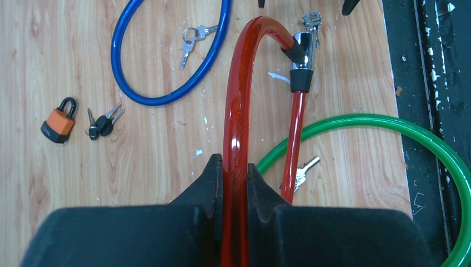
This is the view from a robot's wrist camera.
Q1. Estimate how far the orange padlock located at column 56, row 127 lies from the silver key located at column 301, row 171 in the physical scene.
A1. Roughly 381 millimetres.

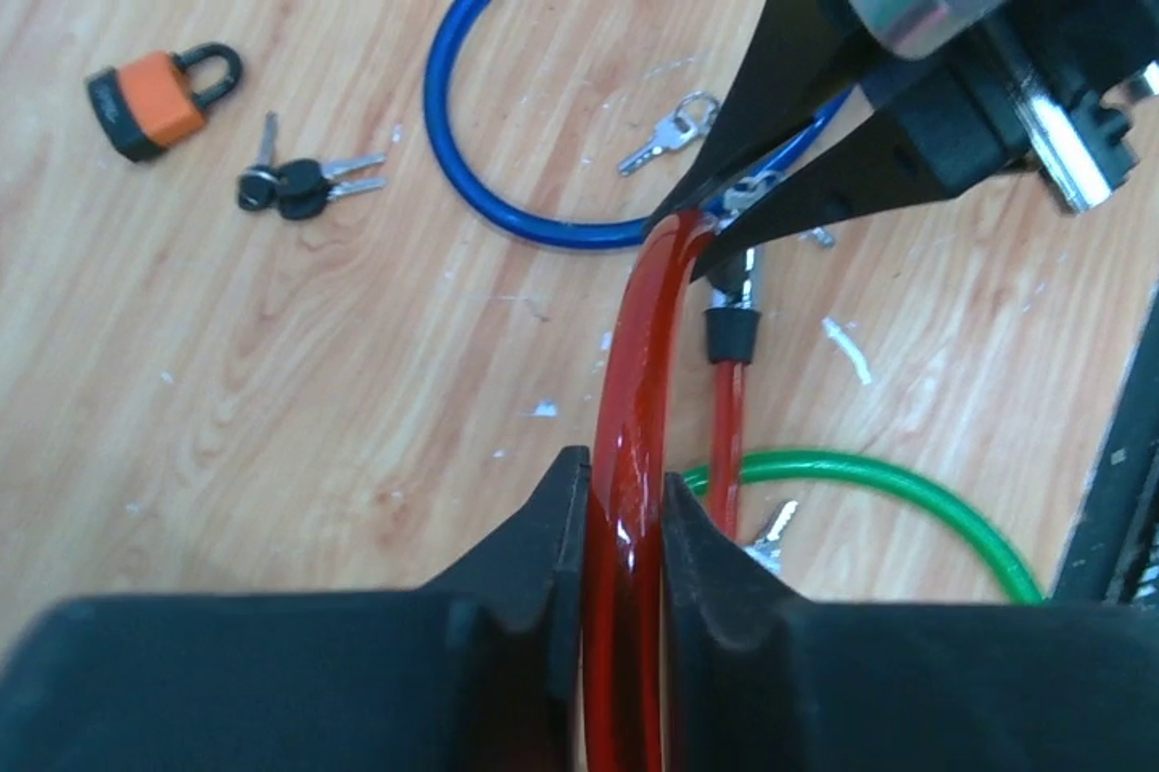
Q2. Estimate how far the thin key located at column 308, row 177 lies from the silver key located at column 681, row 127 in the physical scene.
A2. Roughly 182 millimetres.

